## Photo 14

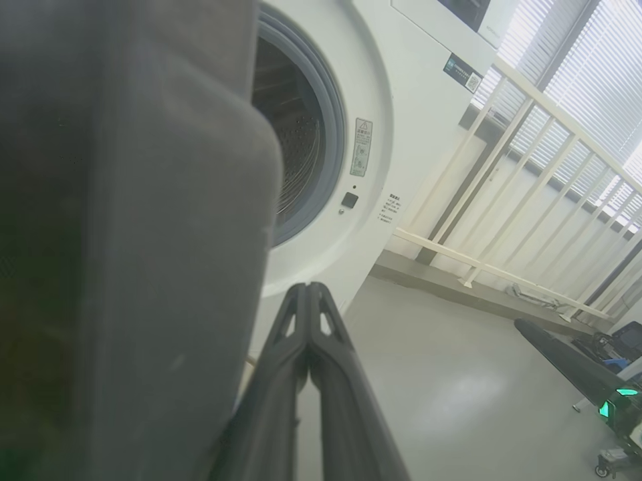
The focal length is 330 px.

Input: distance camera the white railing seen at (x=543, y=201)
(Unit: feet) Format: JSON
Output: {"estimate_ft": 5.8}
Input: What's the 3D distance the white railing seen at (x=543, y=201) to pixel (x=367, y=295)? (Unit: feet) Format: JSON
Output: {"estimate_ft": 3.8}
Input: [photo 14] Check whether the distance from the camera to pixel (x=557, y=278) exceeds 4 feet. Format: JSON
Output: {"estimate": true}
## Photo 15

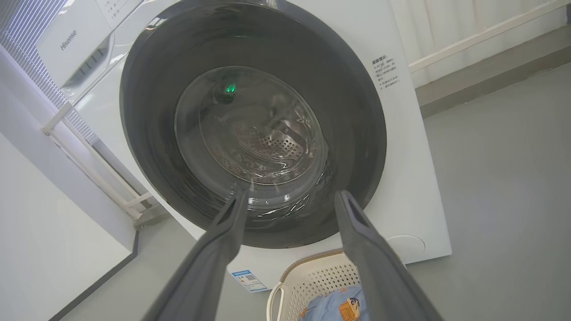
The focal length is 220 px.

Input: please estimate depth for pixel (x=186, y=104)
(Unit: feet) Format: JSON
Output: {"estimate_ft": 1.3}
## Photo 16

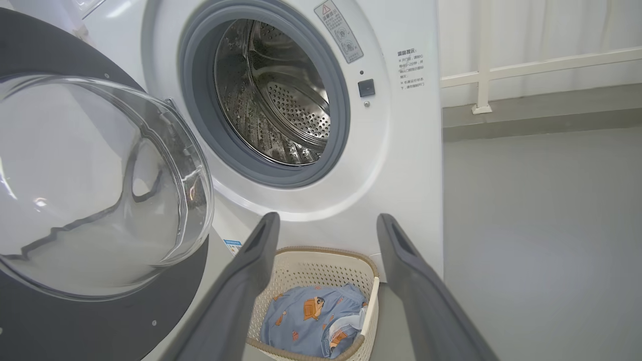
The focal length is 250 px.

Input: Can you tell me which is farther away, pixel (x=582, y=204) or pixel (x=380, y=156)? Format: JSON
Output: {"estimate": "pixel (x=582, y=204)"}
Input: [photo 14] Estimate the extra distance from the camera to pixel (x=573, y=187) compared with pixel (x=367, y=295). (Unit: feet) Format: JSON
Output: {"estimate_ft": 1.3}
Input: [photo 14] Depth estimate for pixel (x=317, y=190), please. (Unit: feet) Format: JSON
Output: {"estimate_ft": 1.6}
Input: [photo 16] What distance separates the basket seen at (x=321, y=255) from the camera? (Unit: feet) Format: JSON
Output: {"estimate_ft": 1.9}
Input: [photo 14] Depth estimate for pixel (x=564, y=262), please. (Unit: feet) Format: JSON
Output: {"estimate_ft": 6.6}
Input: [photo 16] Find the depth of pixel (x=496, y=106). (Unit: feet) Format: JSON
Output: {"estimate_ft": 3.5}
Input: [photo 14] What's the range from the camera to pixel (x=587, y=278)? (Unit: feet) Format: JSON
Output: {"estimate_ft": 7.0}
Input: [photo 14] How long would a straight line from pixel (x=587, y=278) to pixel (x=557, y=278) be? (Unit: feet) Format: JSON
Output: {"estimate_ft": 0.9}
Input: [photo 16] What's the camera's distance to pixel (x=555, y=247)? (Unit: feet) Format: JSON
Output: {"estimate_ft": 1.8}
